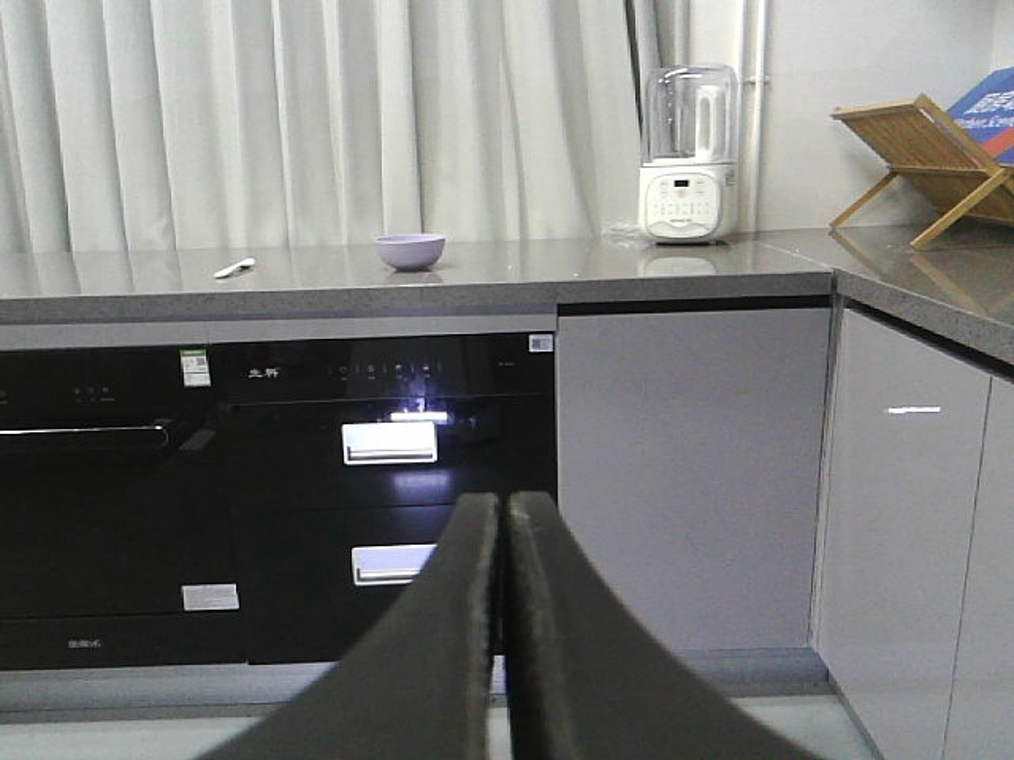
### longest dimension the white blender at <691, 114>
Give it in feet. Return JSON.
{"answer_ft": 1.2}

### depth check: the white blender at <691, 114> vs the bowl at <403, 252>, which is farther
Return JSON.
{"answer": "white blender"}

